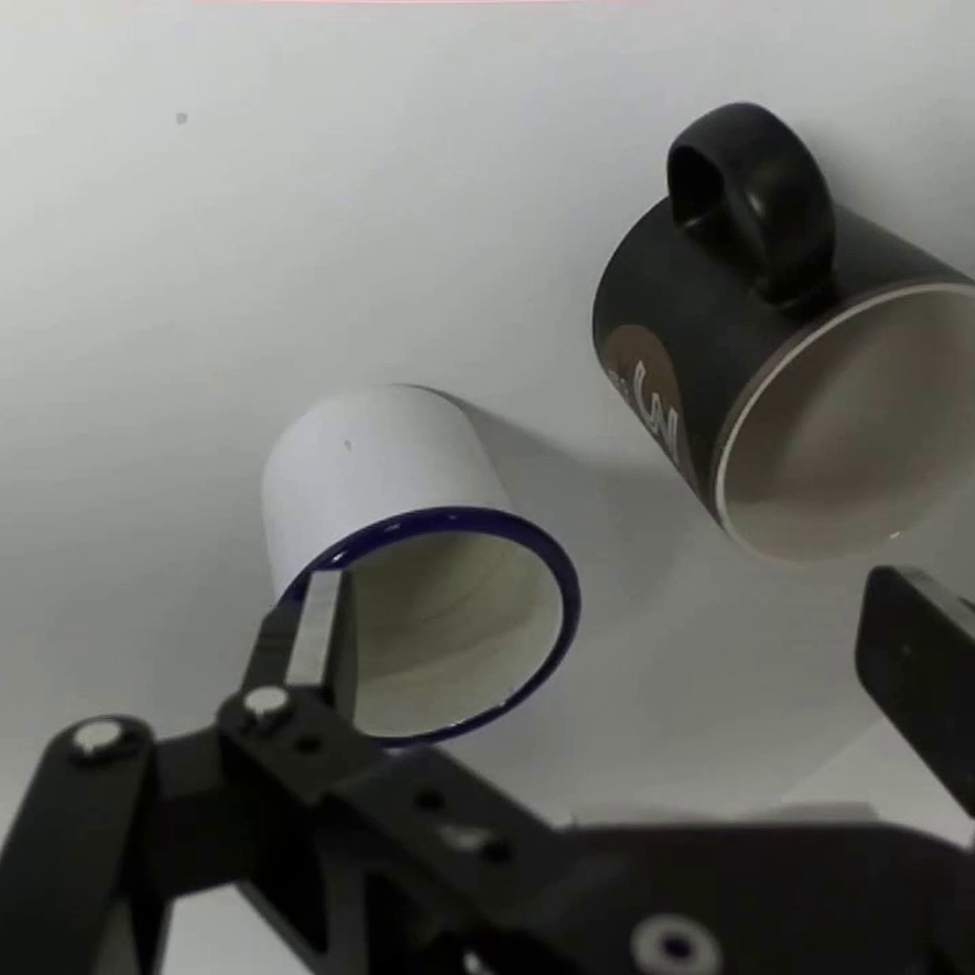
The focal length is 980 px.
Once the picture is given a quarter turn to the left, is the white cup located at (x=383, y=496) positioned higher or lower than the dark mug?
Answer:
lower
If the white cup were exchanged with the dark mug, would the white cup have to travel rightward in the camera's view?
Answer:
yes
